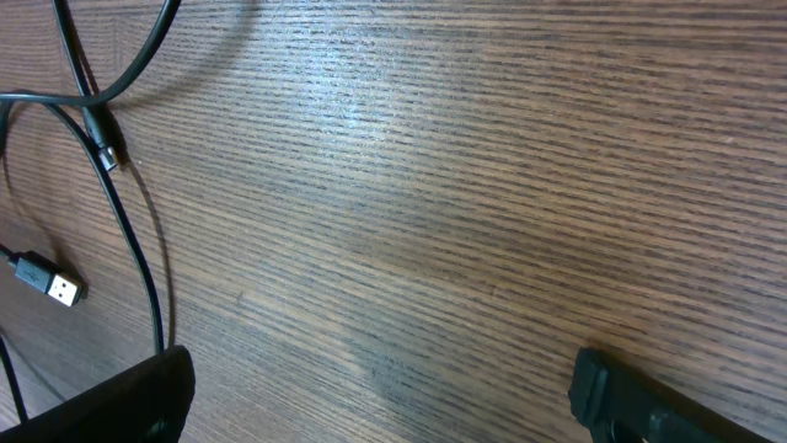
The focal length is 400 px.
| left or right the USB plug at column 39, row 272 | left |
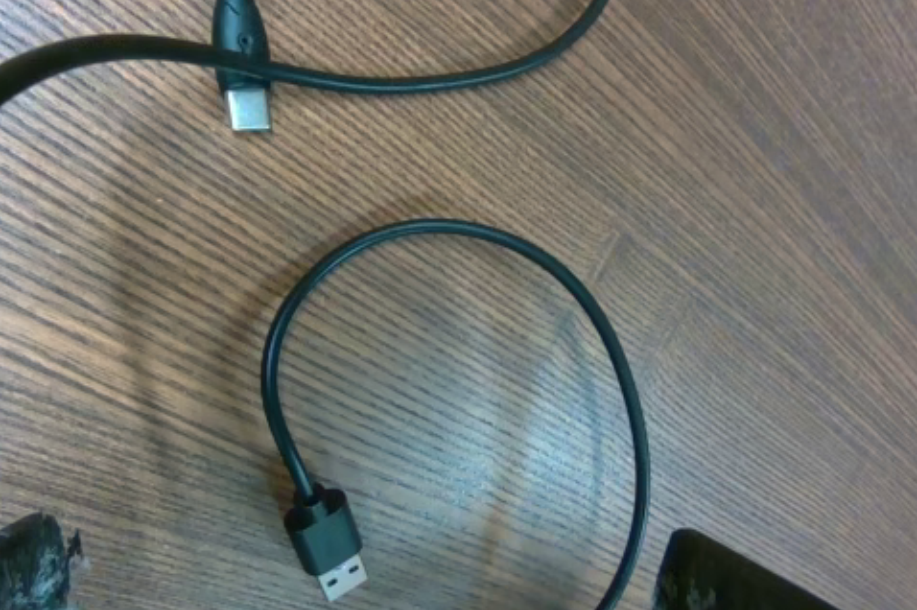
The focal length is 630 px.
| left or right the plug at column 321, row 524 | left |
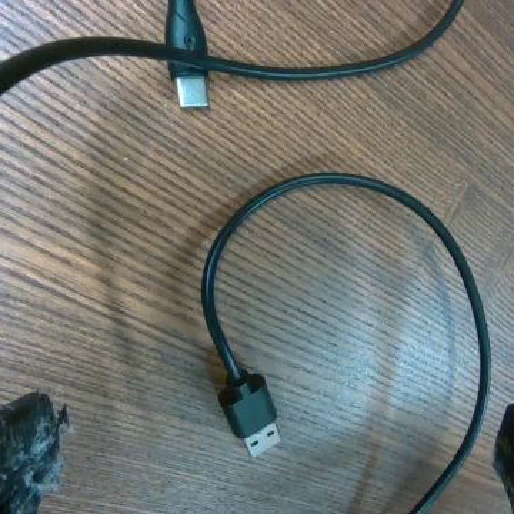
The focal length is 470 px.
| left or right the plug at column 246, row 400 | left |
